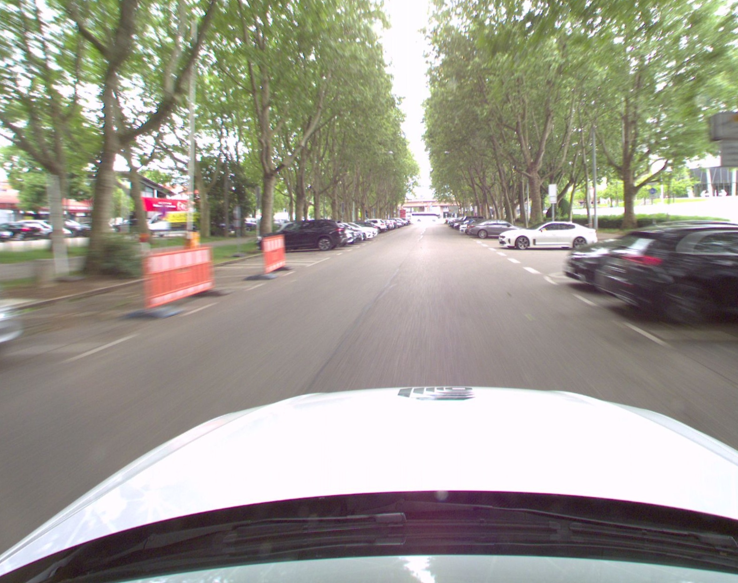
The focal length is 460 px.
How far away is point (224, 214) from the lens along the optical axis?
40176 millimetres

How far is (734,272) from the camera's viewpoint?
19.1 feet

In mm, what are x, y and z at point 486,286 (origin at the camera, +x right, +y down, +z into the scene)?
(2633, -115, 9984)

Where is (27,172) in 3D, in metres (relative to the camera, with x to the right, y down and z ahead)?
(-31.85, -11.39, 46.42)

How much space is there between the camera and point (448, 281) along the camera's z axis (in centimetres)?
1083

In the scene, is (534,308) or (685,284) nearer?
(685,284)

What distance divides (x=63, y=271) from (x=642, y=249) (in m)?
15.2

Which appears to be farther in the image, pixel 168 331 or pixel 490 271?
pixel 490 271

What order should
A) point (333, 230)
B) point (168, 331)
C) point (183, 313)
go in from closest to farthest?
1. point (168, 331)
2. point (183, 313)
3. point (333, 230)

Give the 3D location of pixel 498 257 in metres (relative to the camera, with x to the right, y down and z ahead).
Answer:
(4.91, -1.23, 16.72)

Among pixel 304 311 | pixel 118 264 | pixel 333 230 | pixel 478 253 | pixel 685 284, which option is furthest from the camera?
pixel 333 230

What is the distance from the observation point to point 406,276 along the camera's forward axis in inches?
464

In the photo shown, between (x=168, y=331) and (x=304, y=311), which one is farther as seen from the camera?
(x=304, y=311)

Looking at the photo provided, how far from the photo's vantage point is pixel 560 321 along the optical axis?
254 inches

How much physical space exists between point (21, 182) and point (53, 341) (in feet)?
154

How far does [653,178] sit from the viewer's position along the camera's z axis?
30889 millimetres

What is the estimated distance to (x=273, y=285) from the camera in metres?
11.7

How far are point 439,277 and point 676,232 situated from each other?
606 centimetres

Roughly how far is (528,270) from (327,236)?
43.6 ft

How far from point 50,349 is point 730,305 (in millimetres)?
9237

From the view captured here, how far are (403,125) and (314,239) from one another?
1469 inches

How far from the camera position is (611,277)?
669 cm

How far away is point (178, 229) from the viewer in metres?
42.8
